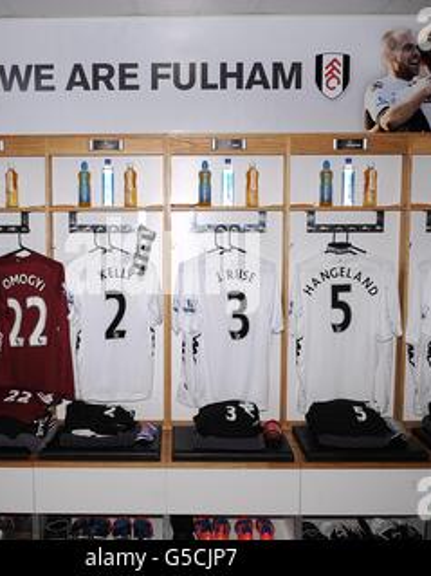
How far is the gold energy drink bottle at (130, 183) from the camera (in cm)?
276.0
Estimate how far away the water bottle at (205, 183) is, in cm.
273.6
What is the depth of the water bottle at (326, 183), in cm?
275.2
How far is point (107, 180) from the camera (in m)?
2.781
